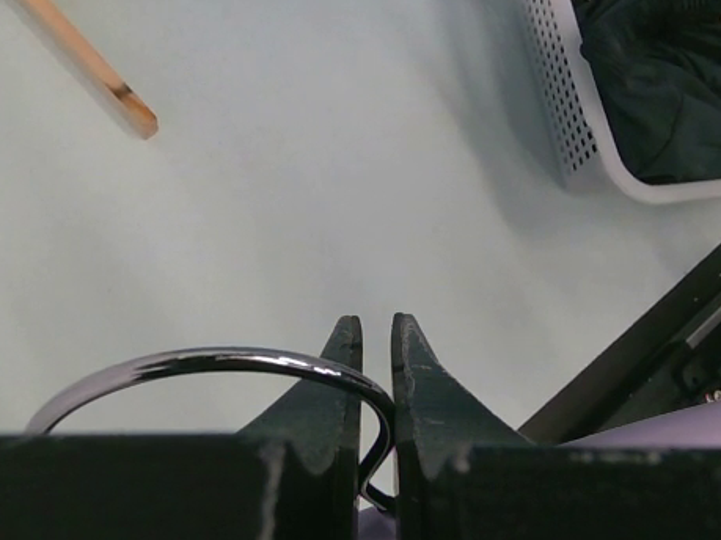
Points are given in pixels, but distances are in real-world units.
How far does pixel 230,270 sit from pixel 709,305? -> Approximately 16.5 inches
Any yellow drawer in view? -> No
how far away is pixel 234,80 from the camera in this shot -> Approximately 18.4 inches
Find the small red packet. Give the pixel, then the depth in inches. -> Not in this picture
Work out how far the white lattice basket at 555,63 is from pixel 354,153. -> Approximately 6.9 inches
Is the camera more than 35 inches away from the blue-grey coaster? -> Not found
